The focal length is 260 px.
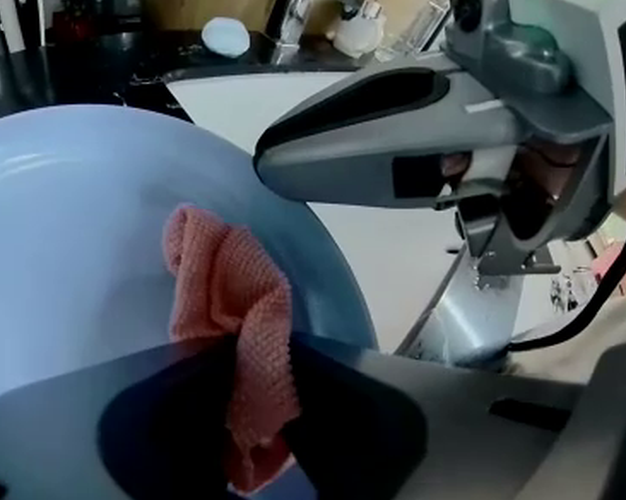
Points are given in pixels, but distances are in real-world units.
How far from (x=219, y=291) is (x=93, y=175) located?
0.100m

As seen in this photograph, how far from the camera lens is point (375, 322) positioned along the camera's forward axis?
18.3cm

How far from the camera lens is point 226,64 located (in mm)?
233

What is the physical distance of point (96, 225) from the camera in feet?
0.352

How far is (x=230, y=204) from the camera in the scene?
13.3 centimetres

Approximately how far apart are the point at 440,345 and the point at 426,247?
94 mm

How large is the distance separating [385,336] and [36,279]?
8.38 inches

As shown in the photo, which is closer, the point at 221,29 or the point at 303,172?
the point at 303,172

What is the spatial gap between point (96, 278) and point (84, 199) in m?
0.045

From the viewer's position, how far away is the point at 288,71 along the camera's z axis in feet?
0.982

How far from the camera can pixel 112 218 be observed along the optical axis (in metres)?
0.112

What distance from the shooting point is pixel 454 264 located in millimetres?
248

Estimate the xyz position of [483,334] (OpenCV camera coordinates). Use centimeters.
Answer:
(14.3, 7.3, 20.6)

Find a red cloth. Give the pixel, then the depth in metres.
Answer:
(238, 321), 0.101 metres

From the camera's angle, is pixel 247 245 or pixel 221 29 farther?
pixel 221 29

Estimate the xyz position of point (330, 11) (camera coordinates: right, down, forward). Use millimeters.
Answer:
(55, -423, 356)

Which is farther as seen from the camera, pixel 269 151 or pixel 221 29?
pixel 221 29

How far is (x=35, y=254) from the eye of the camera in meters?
0.086
